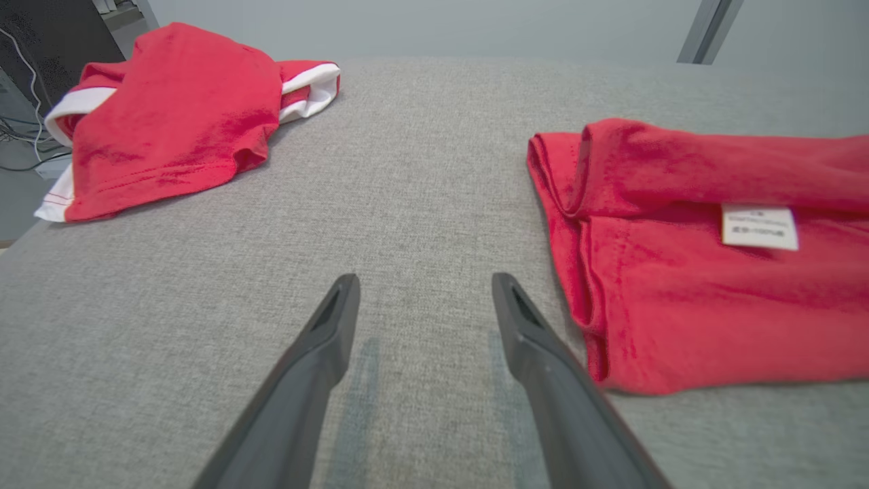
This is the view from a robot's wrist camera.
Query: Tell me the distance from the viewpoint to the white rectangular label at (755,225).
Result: Approximately 131 mm.
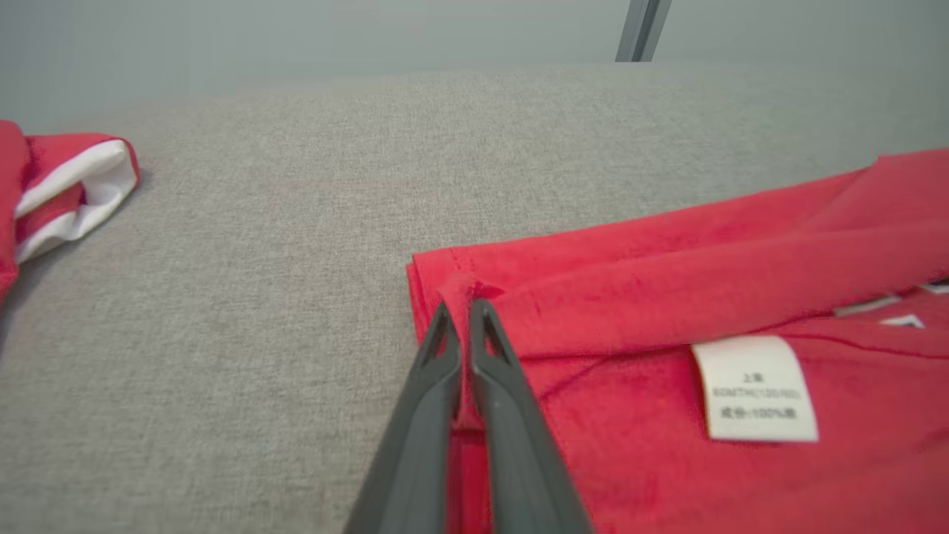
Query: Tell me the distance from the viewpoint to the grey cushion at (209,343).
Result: Approximately 121 mm.
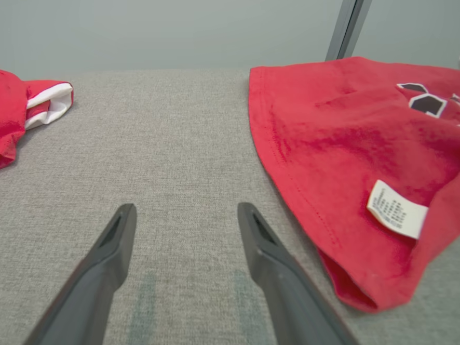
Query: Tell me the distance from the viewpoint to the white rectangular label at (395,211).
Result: Approximately 142 mm.
